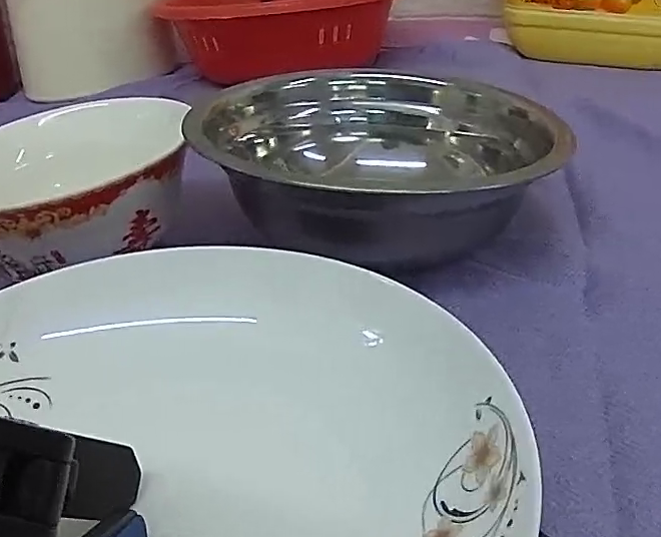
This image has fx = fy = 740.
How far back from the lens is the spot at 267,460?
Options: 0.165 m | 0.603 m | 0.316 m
0.165 m
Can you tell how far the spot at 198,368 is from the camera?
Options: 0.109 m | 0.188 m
0.188 m
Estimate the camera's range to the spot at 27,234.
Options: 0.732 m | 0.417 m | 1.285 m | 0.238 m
0.238 m
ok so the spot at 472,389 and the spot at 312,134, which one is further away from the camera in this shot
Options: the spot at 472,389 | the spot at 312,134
the spot at 312,134
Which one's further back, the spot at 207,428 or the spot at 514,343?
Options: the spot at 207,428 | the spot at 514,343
the spot at 514,343
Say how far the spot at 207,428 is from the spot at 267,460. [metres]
0.019 m.
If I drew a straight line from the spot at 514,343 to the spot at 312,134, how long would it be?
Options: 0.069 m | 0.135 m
0.135 m
